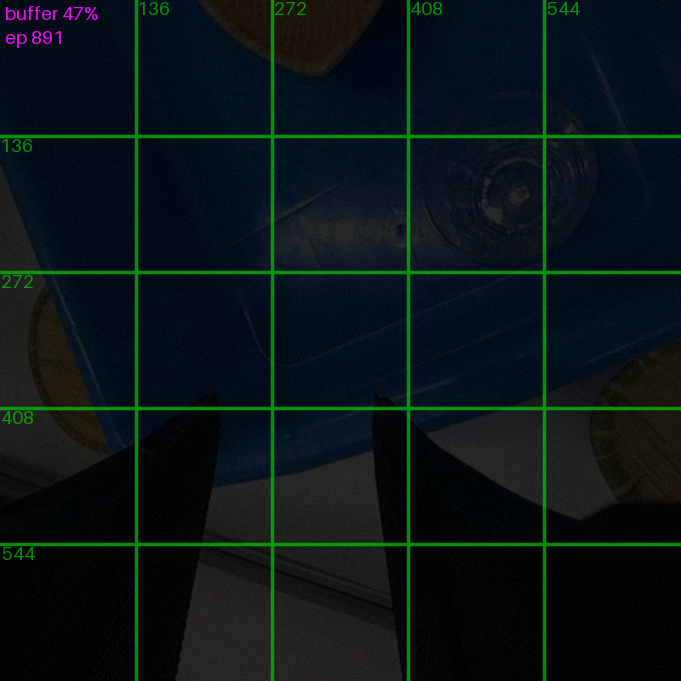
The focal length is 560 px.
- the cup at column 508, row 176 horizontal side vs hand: right
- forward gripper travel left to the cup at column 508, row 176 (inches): 8.8
